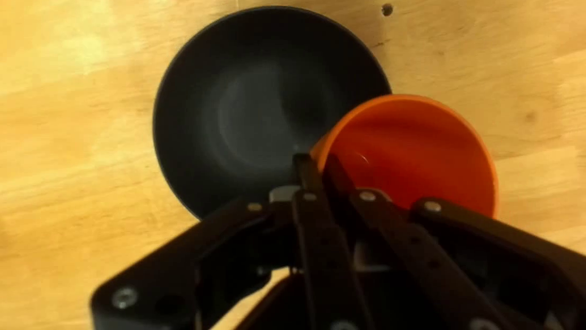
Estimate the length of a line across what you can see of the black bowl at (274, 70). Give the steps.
Real size ≈ 17.2 cm
Edge pixels: (167, 181), (336, 22)
Size in the image = √((336 - 167)² + (181 - 22)²) = 232 px
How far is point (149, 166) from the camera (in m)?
0.37
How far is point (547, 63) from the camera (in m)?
0.33
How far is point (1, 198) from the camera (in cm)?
38.5
